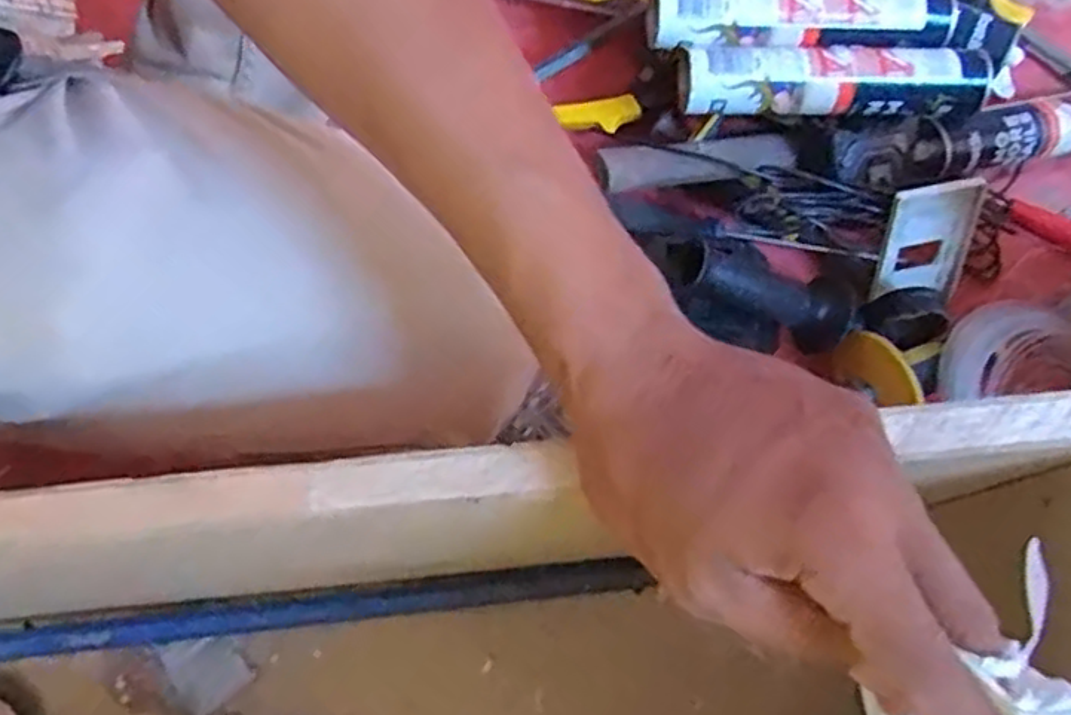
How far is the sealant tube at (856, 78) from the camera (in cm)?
63.3
